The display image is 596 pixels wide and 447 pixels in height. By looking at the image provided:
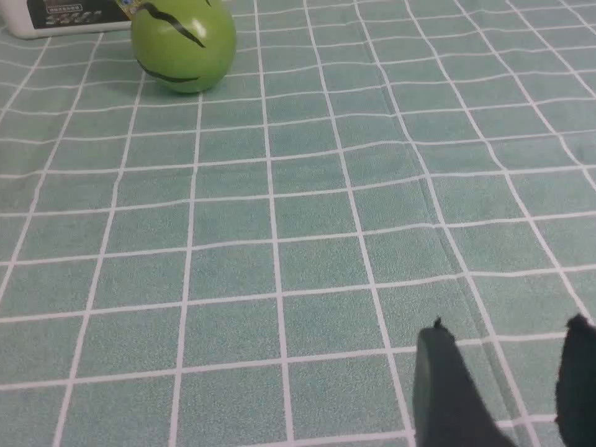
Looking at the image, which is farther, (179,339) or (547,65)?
(547,65)

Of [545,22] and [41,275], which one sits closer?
[41,275]

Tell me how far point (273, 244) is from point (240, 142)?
105 mm

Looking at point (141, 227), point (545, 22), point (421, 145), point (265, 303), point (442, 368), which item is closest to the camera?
point (442, 368)

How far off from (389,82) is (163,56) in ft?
0.56

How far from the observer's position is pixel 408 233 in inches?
12.42

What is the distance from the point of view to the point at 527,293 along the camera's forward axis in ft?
0.92

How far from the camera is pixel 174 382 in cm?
25.0

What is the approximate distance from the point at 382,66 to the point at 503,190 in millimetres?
170

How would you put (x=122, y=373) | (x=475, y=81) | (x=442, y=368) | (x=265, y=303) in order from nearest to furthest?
(x=442, y=368)
(x=122, y=373)
(x=265, y=303)
(x=475, y=81)

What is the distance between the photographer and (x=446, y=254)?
30.2cm

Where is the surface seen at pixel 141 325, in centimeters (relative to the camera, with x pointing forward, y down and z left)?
(27.5, 5.0, 7.7)

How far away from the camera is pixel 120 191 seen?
1.152ft

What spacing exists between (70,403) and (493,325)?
0.20 meters

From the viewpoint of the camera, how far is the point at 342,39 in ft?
1.64

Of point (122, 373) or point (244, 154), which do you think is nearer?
point (122, 373)

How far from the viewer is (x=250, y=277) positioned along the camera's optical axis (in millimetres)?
296

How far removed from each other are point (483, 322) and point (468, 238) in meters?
0.06

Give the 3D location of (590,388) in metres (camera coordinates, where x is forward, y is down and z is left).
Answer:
(0.097, 0.028, -0.050)

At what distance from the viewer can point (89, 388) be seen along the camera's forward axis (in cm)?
25.0

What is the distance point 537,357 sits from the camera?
253 mm

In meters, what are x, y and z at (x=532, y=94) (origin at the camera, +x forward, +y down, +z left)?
(0.412, -0.093, -0.169)

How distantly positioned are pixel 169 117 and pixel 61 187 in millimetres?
98
